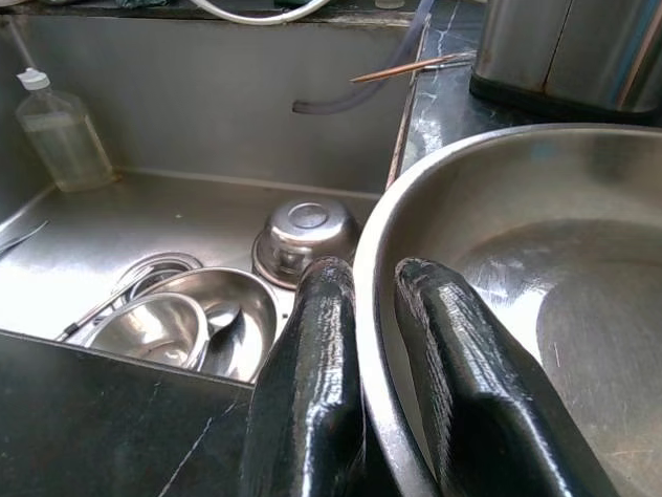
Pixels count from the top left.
In this image, the depth of the pan at [539, 271] is roughly 16 centimetres.
The actual distance between the spot at pixel [632, 155] and the pan at [539, 271] is close to 6 centimetres.
The z-distance from the camera to the spot at pixel [392, 196] is 13 centimetres.
The spot at pixel [232, 400] appears at a camera distance of 12 centimetres.
